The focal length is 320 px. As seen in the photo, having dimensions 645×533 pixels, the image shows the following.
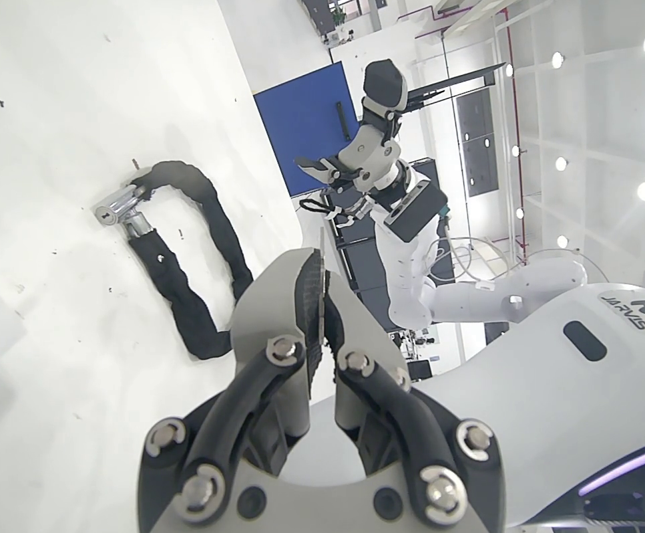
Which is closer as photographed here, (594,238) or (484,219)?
(594,238)

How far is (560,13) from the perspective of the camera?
3.97m

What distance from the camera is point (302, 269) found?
12.1 centimetres

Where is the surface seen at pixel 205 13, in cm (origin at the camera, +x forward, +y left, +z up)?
(58.5, 21.8, 46.9)

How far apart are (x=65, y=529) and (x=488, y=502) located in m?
0.23

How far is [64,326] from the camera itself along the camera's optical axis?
0.20 meters

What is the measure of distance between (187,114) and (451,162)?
6960 mm

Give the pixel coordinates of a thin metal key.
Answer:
(322, 243)

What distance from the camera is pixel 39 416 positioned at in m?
0.17

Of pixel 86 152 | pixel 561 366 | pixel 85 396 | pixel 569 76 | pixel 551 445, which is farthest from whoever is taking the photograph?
pixel 569 76

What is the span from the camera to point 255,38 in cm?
315.5

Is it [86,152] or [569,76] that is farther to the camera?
[569,76]

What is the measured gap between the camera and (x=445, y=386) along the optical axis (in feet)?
1.50

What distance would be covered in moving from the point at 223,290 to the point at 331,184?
191 millimetres

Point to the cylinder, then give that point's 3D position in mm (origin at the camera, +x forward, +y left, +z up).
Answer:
[113, 209], at (252, 167, 45)

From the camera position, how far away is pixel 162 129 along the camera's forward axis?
0.37 m

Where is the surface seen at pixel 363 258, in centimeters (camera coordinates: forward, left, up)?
(459.7, -58.8, 11.3)

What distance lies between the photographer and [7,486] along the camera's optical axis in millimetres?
145

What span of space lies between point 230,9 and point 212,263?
318.6 centimetres
